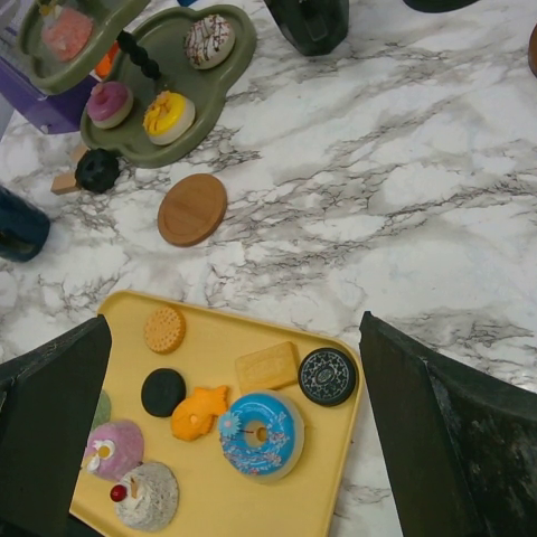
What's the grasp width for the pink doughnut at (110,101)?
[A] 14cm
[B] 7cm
B
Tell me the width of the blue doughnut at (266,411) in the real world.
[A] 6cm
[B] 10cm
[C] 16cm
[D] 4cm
A
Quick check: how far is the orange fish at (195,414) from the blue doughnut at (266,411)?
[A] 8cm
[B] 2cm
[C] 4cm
A
